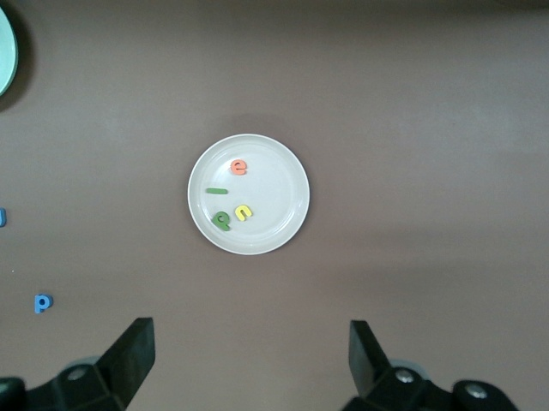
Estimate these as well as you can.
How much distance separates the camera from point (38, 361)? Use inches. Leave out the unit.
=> 23.5
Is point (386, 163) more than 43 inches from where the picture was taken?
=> Nope
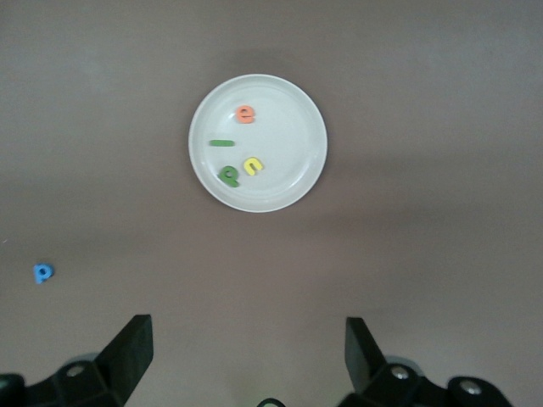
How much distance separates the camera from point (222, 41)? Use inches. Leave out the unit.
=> 17.8
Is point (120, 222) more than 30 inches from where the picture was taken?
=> Nope
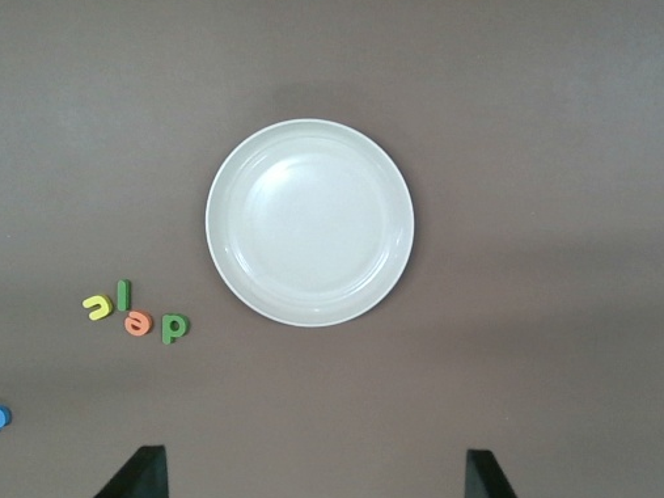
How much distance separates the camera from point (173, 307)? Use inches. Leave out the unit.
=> 21.0
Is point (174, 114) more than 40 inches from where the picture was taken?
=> Nope
